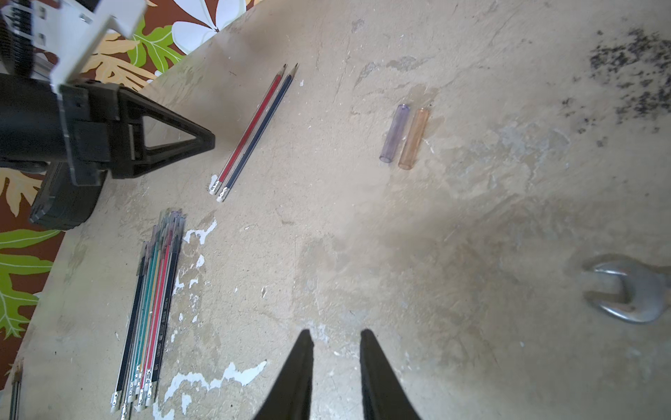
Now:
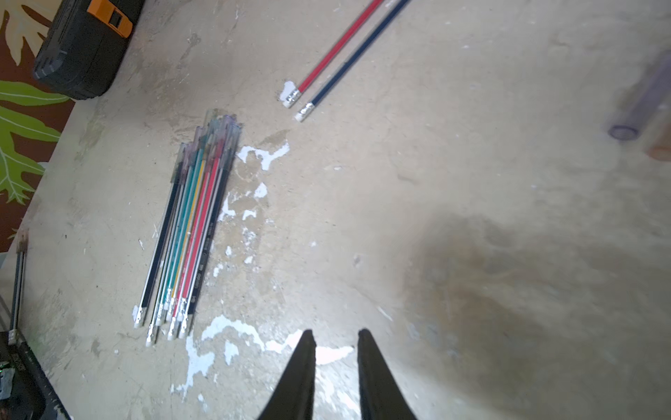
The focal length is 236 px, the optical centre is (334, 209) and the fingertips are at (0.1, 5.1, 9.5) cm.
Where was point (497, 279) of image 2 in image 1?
[341, 274]
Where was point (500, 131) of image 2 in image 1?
[332, 175]
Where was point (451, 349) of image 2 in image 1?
[322, 335]
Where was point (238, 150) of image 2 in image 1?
[184, 235]
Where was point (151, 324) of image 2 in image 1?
[124, 403]
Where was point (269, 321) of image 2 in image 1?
[211, 364]
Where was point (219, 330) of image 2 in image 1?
[177, 387]
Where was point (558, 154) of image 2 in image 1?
[361, 181]
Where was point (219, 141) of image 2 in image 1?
[169, 232]
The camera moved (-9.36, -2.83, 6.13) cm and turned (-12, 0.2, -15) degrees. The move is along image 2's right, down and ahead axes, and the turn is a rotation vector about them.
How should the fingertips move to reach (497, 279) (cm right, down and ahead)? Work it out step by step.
In image 1: (341, 274)
Lens distortion: small
With the camera's turn undone = (341, 274) rotated by (12, -0.2, 15) degrees = (330, 223)
Shift in x = 330 - 497 = -167 px
Pixels from centre = 330 - 334 = -4 px
Depth = (focal length × move right - pixels from centre × move ahead) / shift = (236 × (-9.36) - (-4) × 6.13) / (-167) = (-2208.96 - (-24.52)) / (-167) = -2184.44 / (-167) = 13.1 cm
Right of the camera ≈ 9.1 cm
Down from the camera ≈ 3.7 cm
From the fingertips = (right, down, depth) - fingertips = (9.1, 3.7, 13.1) - (0.1, 5.1, 9.5) = (9.0, -1.4, 3.6) cm
Would closing now pinch that exact spot? no
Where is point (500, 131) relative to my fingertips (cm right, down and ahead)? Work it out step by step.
In image 1: (332, 175)
Lens distortion: small
With the camera's turn undone = (332, 175) rotated by (12, -0.2, 15) degrees = (347, 123)
Shift in x = 347 - 500 = -153 px
Pixels from centre = 347 - 334 = 13 px
Depth = (focal length × move right - pixels from centre × move ahead) / shift = (236 × (-9.36) - 13 × 6.13) / (-153) = (-2208.96 - 79.69) / (-153) = -2288.65 / (-153) = 15.0 cm
Right of the camera ≈ 10.6 cm
Down from the camera ≈ -4.6 cm
From the fingertips = (right, down, depth) - fingertips = (10.6, -4.6, 15.0) - (0.1, 5.1, 9.5) = (10.5, -9.7, 5.5) cm
Would closing now pinch that exact spot? no
